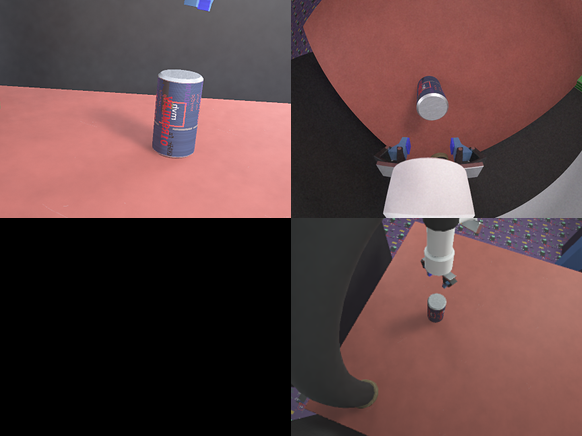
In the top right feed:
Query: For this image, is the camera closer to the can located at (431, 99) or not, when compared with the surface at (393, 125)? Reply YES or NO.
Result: YES
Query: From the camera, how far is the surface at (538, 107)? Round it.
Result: 46 cm
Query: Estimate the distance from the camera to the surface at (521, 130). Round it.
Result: 57 cm
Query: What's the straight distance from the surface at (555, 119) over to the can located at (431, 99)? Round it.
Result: 85 cm
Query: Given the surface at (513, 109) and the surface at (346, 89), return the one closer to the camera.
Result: the surface at (346, 89)
